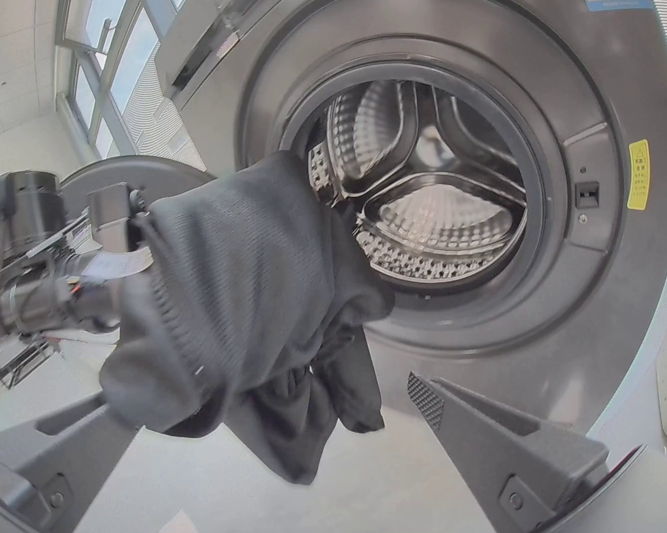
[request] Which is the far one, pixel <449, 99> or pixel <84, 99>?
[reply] pixel <84, 99>
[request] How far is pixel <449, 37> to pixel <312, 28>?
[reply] ~126 millimetres
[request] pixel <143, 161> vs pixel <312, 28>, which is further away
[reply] pixel <143, 161>
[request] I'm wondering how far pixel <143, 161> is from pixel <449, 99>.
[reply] ~509 millimetres
